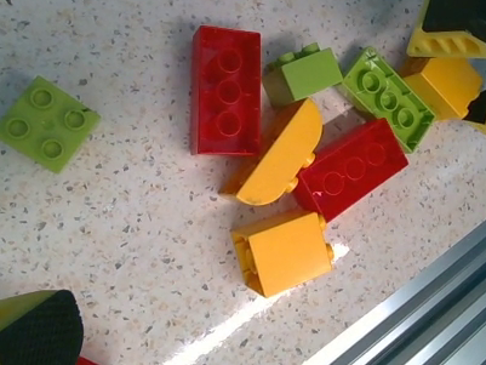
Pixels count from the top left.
To get the red lego located at [227, 53] to the green lego located at [46, 125], which way does it have to go in the frame: down or up?
Down
To bring the green lego located at [46, 125] to the green brick located at [304, 72], is the motion to the right or to the left in the image?
Right
With the green brick located at [304, 72] as the goal, is the required motion of the red lego located at [227, 53] to the left or to the right in the image?
Right
Is the green lego located at [46, 125] more than 2 inches wide from edge to edge?
No
Is the red lego located at [227, 53] narrow enough to fit between fingers with a 2 inches opening?
Yes
